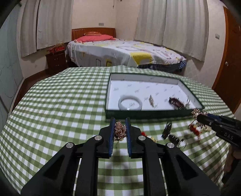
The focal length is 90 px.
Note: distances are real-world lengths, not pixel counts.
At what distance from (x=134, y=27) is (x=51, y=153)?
2672mm

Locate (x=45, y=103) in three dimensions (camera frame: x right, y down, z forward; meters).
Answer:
(-0.264, 0.021, 0.244)

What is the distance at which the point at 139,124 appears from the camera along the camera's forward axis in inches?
8.55

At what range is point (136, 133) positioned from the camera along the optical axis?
0.279ft

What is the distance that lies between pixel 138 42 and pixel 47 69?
7.377 feet

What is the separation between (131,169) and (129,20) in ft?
9.36

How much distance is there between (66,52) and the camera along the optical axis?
1807mm

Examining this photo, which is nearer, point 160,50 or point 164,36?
point 160,50

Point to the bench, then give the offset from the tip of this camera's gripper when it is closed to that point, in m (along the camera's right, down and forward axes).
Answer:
(60, 105), offset (-0.188, -0.010, 0.114)

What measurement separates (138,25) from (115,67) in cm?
197.7

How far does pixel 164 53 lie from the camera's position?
3.392 ft

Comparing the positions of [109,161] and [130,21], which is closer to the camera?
[109,161]

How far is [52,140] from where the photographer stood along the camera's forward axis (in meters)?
0.15

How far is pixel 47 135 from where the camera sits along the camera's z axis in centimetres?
15.9

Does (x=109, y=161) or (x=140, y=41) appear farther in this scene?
(x=140, y=41)

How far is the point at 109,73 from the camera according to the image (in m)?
0.44

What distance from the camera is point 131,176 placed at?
118 millimetres

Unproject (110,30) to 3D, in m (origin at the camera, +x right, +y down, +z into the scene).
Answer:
(-0.298, -2.058, 2.292)
